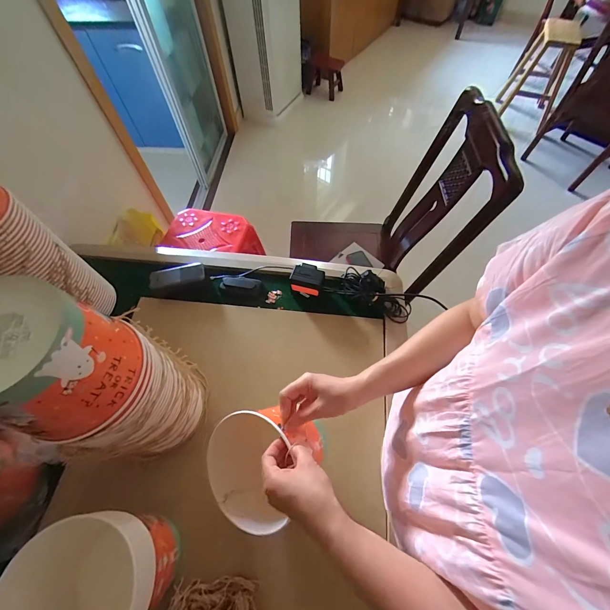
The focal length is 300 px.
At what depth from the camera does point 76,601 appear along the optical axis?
0.41 meters

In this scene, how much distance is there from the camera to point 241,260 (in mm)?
792

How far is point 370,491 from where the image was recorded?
52.9 centimetres

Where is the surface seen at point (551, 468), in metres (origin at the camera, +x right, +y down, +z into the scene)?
(0.184, 0.122, 0.221)

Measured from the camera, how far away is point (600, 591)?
0.591 feet

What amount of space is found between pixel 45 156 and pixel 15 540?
3.920 ft

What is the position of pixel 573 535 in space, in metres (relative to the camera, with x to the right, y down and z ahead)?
(0.179, 0.155, 0.199)

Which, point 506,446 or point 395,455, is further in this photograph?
point 395,455

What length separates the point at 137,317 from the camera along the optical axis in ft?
2.18

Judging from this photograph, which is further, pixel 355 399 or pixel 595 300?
pixel 355 399

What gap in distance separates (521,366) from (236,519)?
0.42 meters

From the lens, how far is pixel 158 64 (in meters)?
1.72

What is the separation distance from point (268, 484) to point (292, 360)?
0.34 metres

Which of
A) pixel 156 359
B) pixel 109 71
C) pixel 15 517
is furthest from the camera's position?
pixel 109 71

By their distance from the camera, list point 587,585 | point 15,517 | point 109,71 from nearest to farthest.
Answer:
point 587,585 → point 15,517 → point 109,71

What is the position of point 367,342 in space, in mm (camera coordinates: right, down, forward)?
(140, 84, 669)

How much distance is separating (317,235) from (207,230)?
1.462ft

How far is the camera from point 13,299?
0.988ft

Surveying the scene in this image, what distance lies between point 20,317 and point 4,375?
61mm

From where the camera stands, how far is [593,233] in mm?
228

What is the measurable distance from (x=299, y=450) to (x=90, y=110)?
1.33 m

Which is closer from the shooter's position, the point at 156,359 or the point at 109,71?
the point at 156,359

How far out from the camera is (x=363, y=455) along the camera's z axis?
1.861 ft
